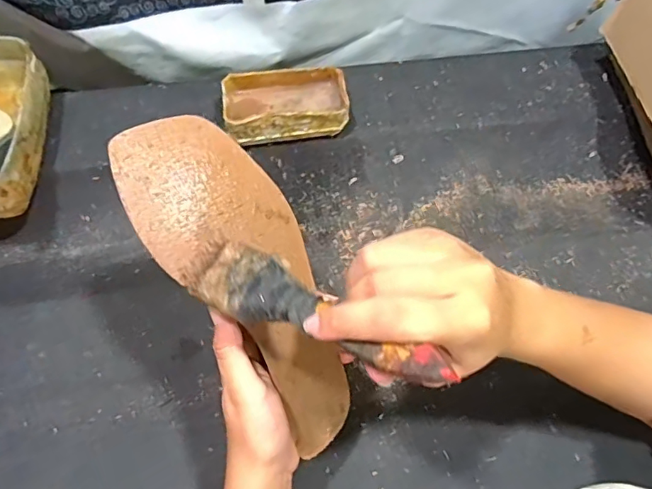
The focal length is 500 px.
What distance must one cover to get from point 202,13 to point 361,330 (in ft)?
2.013

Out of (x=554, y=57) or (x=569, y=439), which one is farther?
(x=554, y=57)

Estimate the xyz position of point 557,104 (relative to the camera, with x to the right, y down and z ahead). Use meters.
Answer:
(0.258, -0.157, 0.564)

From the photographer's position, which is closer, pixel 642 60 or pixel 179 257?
pixel 179 257

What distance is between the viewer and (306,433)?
33.8cm

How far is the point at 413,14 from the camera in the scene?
0.780 m

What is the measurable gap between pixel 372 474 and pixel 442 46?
2.265 ft

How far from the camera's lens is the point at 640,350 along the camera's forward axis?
319 millimetres

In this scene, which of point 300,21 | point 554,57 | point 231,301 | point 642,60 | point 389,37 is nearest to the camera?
point 231,301

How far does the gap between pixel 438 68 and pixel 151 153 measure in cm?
39.5

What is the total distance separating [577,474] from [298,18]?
63.4 cm

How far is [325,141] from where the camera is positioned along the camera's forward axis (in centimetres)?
54.3

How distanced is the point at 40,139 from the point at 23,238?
10.7 centimetres

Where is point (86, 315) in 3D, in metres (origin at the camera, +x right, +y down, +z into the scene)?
(-0.222, 0.066, 0.467)

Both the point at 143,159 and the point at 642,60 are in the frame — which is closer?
the point at 143,159

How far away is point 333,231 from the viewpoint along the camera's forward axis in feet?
1.721

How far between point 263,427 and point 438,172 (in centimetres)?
35.5

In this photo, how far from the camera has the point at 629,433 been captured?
42.4 centimetres

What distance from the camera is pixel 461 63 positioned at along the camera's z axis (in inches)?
22.78

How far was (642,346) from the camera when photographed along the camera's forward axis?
0.322m

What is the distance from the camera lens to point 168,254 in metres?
0.289

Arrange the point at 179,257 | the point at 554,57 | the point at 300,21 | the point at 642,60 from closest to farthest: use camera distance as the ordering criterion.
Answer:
the point at 179,257 < the point at 642,60 < the point at 554,57 < the point at 300,21

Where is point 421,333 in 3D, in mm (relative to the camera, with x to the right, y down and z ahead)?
(40, 37, 210)
